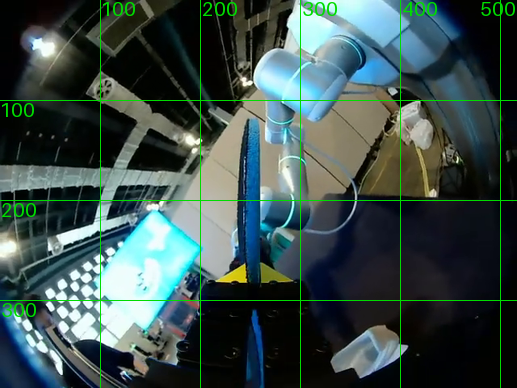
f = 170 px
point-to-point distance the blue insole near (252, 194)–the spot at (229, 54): 7.45m
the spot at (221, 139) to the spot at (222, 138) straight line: 0.03m
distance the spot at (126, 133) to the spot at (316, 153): 5.24m
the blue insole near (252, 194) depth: 0.09m
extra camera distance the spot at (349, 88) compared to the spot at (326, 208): 1.04m
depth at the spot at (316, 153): 2.11m
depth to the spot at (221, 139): 2.10m
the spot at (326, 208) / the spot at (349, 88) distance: 2.27m
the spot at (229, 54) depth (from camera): 4.84m
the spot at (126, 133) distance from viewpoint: 3.84m
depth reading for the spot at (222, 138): 2.10m
